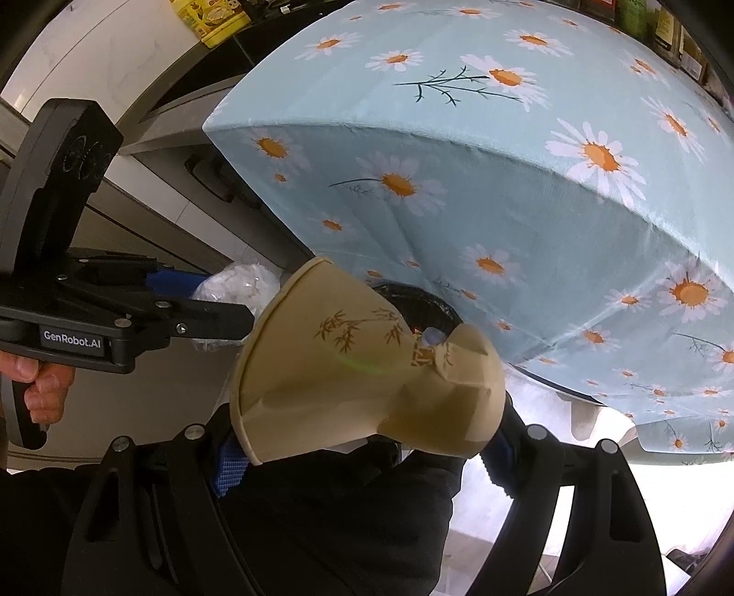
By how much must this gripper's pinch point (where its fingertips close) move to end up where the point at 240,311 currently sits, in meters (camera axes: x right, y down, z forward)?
(-0.062, -0.033, 0.000)

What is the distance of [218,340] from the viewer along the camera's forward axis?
0.449ft

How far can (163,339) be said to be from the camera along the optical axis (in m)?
0.097

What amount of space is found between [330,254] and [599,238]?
35.4 centimetres

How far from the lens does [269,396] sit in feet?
0.217

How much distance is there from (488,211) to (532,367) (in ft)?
1.276

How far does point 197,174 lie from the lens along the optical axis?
35.0cm

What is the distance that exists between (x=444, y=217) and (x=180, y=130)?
0.286m

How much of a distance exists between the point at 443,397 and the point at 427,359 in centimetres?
1.1

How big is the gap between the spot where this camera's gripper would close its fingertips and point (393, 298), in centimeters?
34.2

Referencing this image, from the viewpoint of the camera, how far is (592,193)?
0.085 metres

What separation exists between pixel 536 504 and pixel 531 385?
0.954m

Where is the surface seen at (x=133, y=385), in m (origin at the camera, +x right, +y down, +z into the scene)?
(-0.763, 0.270, 0.673)

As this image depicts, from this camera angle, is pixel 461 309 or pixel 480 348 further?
pixel 461 309

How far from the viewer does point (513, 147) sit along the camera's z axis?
3.82 inches

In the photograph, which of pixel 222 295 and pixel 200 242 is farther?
pixel 200 242

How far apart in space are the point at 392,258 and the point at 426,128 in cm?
22.4

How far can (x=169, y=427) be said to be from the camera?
0.864 meters

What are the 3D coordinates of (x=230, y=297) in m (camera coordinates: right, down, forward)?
(-0.070, -0.003, 0.137)

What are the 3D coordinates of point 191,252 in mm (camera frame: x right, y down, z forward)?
(-520, -157, 730)

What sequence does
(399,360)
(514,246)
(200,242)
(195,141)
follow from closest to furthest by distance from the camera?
(399,360)
(514,246)
(195,141)
(200,242)

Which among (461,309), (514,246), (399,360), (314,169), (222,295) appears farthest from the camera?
(461,309)

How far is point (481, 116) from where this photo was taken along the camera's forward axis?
106 millimetres

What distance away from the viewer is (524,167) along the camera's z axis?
0.100 meters

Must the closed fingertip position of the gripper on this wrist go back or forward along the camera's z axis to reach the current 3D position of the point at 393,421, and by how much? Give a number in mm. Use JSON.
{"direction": "back", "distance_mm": 56}

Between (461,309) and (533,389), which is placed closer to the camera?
(461,309)

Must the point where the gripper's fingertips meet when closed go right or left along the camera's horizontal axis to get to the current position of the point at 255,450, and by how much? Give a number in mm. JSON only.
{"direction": "left", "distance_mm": 32}
